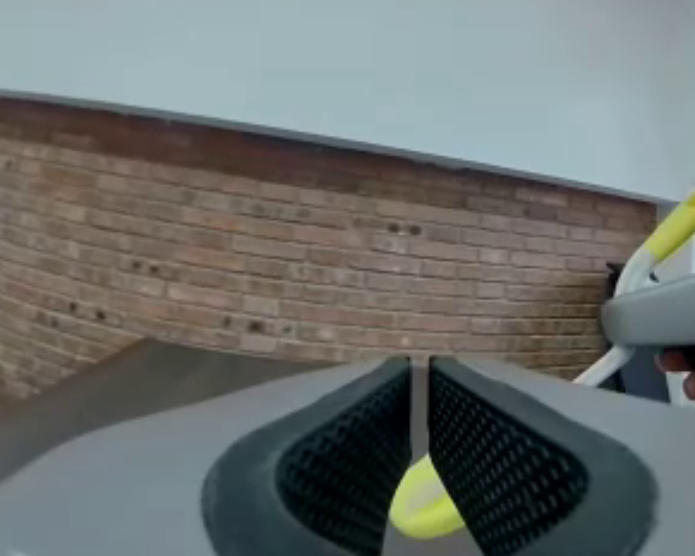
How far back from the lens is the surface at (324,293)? Its depth is about 1137 mm.
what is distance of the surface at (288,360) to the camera About 1141 mm.
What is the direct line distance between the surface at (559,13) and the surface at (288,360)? 1568 mm or so.
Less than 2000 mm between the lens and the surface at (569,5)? Yes
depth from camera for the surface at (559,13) It's 953 mm away.
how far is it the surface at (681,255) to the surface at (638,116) Somewhere around 596 mm.
